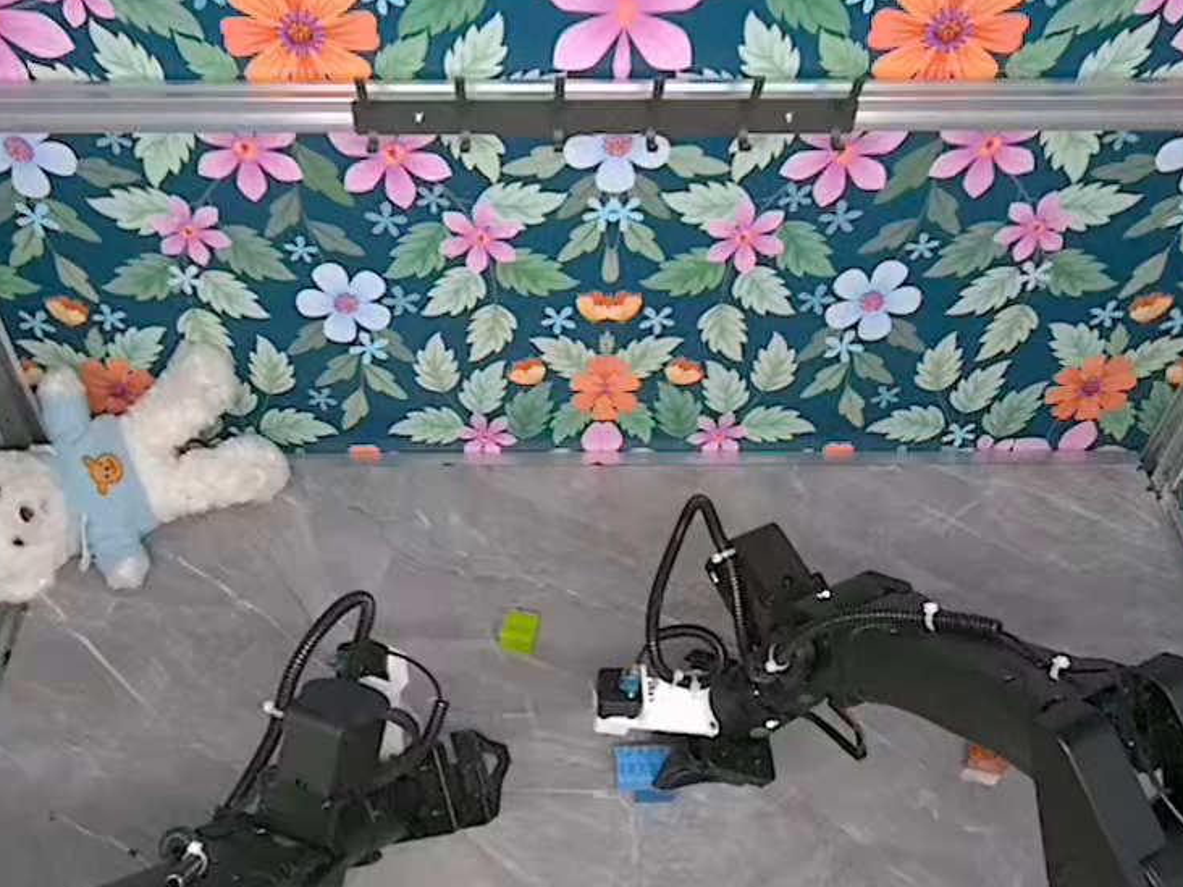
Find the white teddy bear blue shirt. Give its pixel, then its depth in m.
(97, 483), 1.097 m
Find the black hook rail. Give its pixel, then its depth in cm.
(385, 109), 93.0 cm
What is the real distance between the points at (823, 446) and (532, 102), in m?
0.50
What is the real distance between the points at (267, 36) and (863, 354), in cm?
62.0
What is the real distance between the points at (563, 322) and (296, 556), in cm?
34.4
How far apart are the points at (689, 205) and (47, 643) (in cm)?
70.7
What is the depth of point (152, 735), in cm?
102.4
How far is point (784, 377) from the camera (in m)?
1.19
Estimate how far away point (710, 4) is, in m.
0.90
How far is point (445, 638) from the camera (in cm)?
108.7
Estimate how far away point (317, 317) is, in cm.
112.7
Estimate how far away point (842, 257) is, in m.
1.09
